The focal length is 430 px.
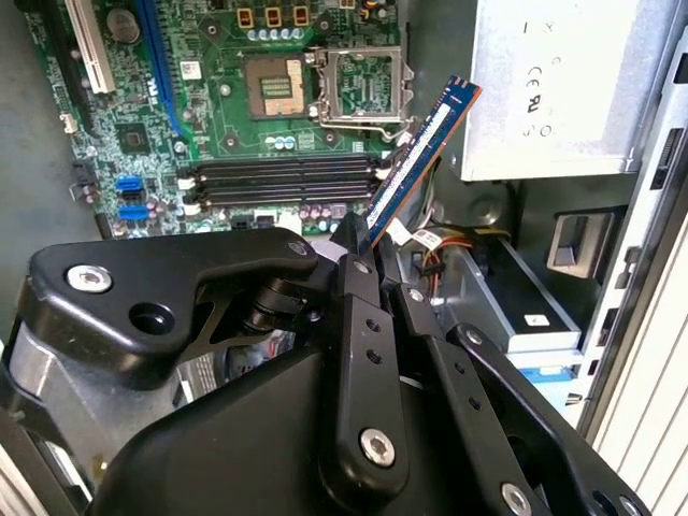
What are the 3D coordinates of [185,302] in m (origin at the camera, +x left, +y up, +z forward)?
(0.028, -0.008, 0.076)

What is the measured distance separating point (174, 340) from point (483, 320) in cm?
24.8

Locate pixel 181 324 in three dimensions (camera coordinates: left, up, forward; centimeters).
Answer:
(2.7, -1.1, 7.1)

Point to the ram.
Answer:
[421, 160]

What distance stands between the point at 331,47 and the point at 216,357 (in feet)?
0.780

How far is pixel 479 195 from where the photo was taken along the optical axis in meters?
0.358

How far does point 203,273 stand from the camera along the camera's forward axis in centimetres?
8.5

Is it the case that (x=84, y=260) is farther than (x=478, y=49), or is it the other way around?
(x=478, y=49)

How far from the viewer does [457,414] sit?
79 millimetres

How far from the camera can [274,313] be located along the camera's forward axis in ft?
0.356

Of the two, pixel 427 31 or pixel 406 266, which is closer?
pixel 427 31

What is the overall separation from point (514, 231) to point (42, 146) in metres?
0.365

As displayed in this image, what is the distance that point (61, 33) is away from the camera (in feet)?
0.910

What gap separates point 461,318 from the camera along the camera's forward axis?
0.331 meters

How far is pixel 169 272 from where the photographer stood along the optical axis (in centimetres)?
8.1

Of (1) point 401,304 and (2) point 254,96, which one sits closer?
(1) point 401,304

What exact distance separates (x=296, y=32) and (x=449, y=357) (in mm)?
255

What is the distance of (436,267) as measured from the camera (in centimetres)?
35.4
